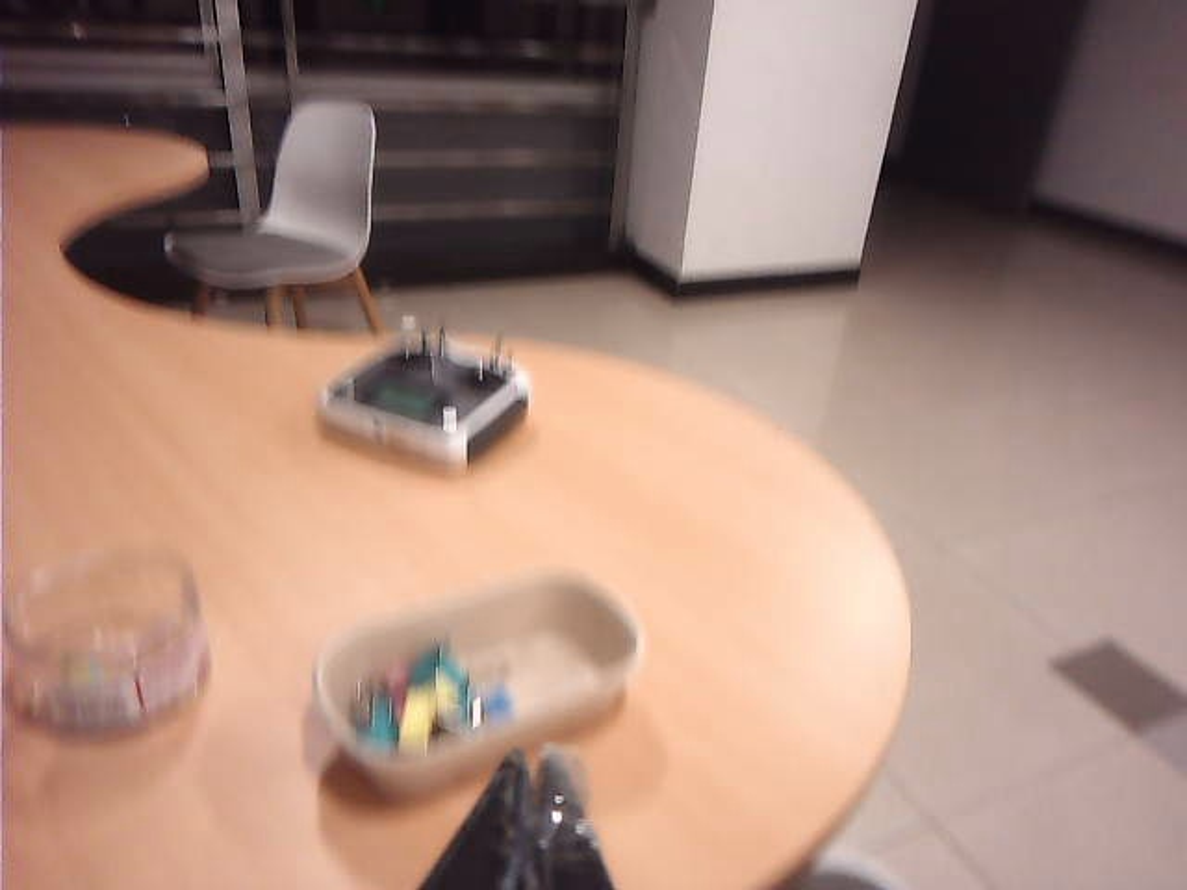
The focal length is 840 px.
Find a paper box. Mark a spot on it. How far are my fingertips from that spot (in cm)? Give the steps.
Where the fingertips would meet: at (525, 770), depth ≈ 9.6 cm
Paper box: at (477, 677), depth ≈ 54.1 cm
Ahead = object depth − fingertip depth = 54.1 − 9.6 = 44.5 cm
Right of the fingertips ≈ -7.2 cm
Down from the fingertips ≈ 11.4 cm
Straight-line distance = √(ahead² + right² + down²) = √(44.5² + (-7.2)² + 11.4²) = 46.5 cm
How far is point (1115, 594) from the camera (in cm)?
205.2
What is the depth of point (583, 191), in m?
3.90
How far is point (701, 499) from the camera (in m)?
0.76
